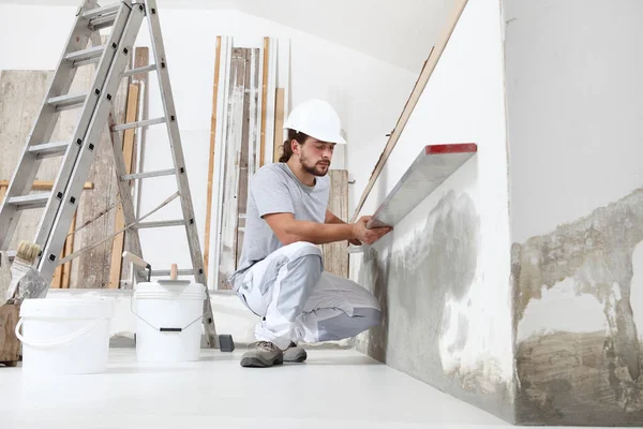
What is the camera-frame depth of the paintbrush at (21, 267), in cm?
205.5
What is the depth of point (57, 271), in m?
4.828
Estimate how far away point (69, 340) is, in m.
1.801
